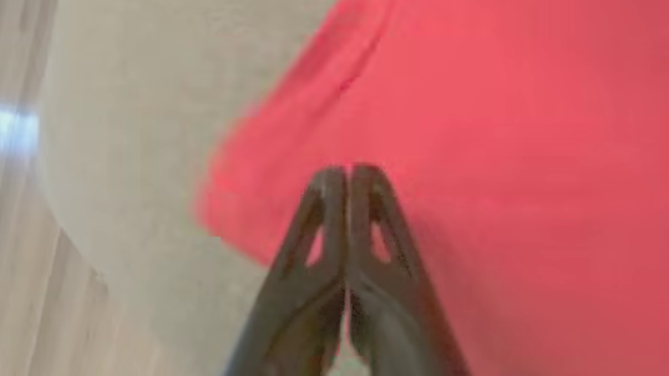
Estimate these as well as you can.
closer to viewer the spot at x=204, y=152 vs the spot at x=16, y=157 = spot at x=204, y=152
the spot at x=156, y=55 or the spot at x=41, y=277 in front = spot at x=156, y=55
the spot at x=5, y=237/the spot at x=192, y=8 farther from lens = spot at x=5, y=237
